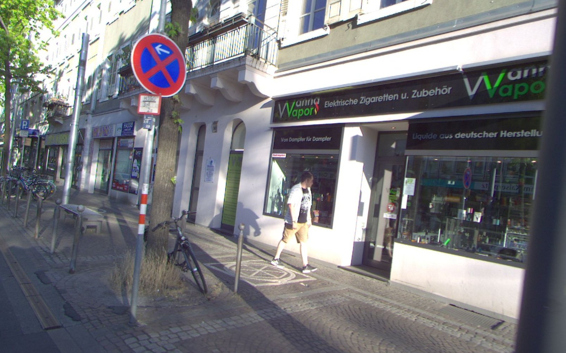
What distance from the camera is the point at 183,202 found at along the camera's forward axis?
478 inches

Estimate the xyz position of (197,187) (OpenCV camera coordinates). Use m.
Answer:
(-3.09, 0.37, 12.49)

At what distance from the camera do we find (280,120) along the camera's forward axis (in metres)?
8.96

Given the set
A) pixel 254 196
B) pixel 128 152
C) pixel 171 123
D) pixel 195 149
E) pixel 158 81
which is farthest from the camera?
pixel 128 152

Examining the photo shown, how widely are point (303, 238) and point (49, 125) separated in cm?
2906

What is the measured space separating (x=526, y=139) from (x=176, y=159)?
506 cm

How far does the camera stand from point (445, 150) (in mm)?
6036

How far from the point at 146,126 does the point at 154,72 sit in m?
12.3

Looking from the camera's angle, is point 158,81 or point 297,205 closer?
point 158,81

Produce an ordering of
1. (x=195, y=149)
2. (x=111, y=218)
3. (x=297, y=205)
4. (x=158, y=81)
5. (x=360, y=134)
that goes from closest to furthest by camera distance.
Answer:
(x=158, y=81), (x=297, y=205), (x=360, y=134), (x=111, y=218), (x=195, y=149)

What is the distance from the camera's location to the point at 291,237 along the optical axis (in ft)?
22.1

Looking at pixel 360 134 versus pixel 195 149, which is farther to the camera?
pixel 195 149

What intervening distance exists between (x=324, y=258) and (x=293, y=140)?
9.38ft

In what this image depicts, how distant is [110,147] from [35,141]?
21.3 meters

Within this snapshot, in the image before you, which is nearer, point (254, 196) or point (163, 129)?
point (163, 129)

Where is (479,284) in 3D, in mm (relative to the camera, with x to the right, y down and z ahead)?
(3055, 1614, 5458)

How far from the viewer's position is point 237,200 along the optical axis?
34.2 ft

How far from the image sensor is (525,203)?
9.95 metres

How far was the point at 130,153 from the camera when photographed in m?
15.7

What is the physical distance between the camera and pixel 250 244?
9096 mm

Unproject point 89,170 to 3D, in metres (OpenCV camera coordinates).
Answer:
(-11.25, -0.34, 20.00)

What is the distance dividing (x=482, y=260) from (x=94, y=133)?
19.9 meters

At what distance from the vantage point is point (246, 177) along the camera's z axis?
975 cm
